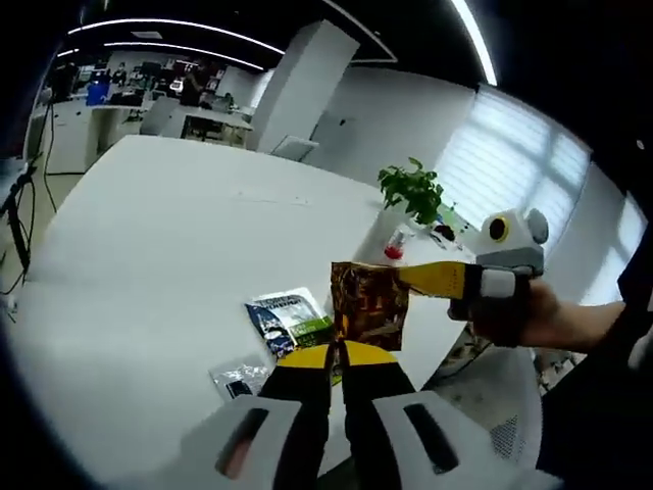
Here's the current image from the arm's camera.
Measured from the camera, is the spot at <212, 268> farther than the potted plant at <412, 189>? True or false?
false
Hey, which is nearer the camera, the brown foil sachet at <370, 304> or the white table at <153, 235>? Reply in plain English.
The brown foil sachet is the nearer one.
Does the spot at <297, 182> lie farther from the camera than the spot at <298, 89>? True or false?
false
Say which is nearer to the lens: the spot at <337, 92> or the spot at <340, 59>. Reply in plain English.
Closer: the spot at <340, 59>
